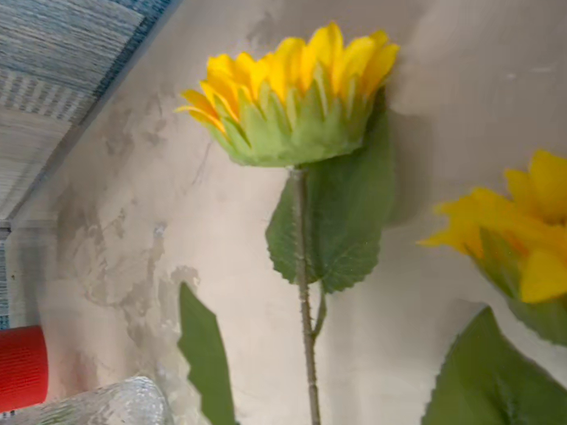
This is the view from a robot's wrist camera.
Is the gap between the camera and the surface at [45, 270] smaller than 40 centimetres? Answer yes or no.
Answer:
No.
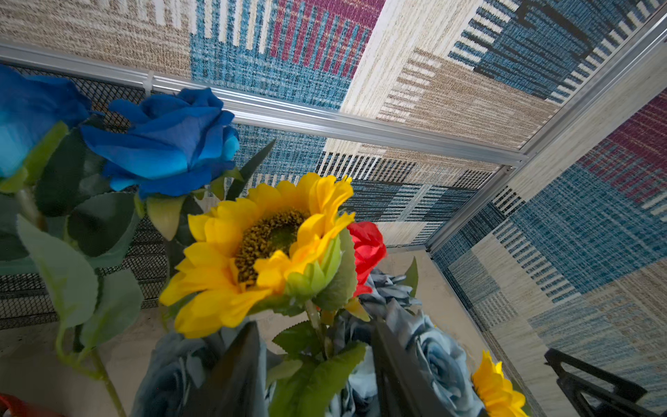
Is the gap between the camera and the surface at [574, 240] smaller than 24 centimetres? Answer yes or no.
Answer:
No.
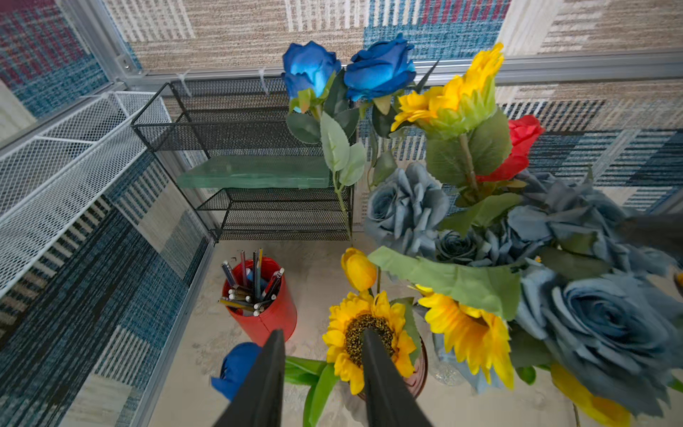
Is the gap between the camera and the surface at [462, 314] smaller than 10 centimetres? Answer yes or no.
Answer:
No.
